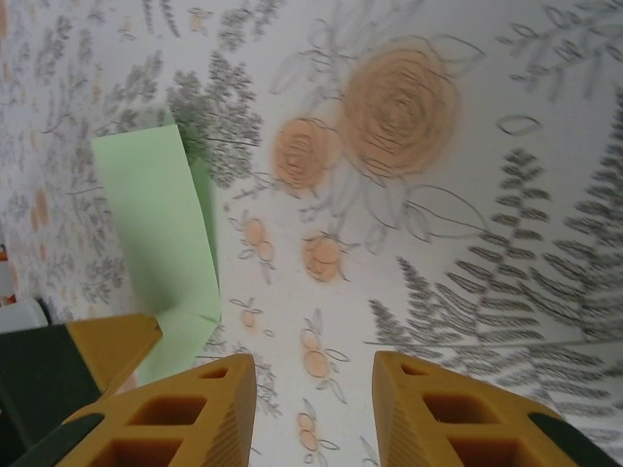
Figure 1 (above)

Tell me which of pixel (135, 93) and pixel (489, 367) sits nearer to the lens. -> Pixel (489, 367)
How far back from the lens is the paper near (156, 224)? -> 20.6 cm
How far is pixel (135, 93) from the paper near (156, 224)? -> 8.3 cm
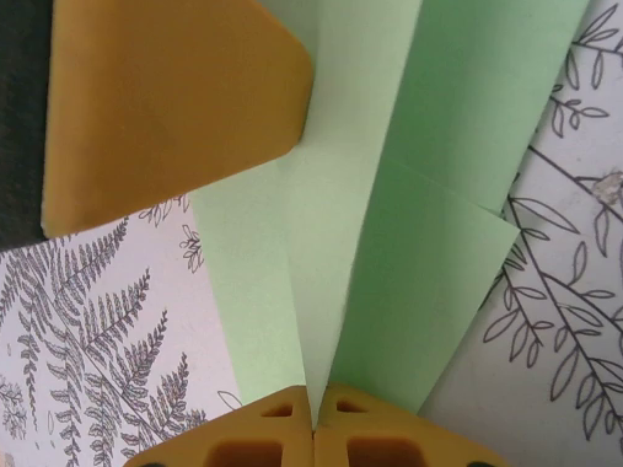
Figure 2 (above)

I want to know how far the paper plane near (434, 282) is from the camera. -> 8.1 cm
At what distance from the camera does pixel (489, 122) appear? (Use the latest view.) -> 7.4 cm
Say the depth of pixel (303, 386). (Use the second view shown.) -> 8.9 cm
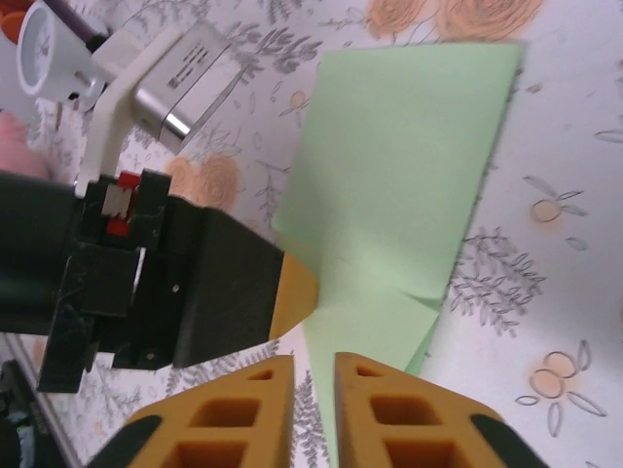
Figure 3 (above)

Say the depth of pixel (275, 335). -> 15.2 cm
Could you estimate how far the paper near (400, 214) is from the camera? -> 16.6 cm
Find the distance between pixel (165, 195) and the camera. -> 11.7 cm
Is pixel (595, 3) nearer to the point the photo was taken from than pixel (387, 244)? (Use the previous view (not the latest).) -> Yes
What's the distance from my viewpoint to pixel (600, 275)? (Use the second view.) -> 6.6 cm
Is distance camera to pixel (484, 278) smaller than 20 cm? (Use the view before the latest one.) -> Yes
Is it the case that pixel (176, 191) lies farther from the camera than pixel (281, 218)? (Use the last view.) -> Yes
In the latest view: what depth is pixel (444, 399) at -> 6.9 cm
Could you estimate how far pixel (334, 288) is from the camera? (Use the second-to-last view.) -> 9.3 cm
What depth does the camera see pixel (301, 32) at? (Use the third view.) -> 21.0 cm
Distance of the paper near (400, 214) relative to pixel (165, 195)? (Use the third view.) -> 9.6 cm
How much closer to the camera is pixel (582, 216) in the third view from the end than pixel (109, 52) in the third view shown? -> 6.9 cm
